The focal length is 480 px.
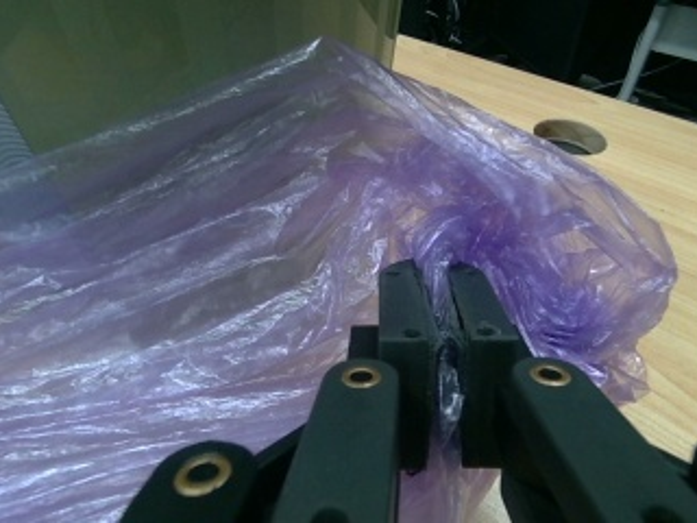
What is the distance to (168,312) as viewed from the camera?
184 millimetres

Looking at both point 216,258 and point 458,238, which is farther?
point 216,258

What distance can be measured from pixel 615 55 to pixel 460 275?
2.000m

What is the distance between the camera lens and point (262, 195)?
0.666 feet

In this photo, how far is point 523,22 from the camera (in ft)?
5.505

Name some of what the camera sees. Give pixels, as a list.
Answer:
- purple bag [255,286]

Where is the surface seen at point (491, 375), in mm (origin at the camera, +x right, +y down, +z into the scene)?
(22, 18, 73)

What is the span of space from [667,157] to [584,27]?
4.779 ft

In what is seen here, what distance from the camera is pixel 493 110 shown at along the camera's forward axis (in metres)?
0.339

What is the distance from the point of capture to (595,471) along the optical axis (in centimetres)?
4.8

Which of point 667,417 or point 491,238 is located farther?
point 667,417

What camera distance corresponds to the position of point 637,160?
0.292m

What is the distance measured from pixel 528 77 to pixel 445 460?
0.379 meters

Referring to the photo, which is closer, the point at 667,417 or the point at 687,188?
the point at 667,417

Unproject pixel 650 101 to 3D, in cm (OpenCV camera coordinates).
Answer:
(115.2, -61.3, 171.2)

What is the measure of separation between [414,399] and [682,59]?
2.092 meters

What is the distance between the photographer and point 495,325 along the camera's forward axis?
7.6cm

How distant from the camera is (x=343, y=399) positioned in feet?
0.207
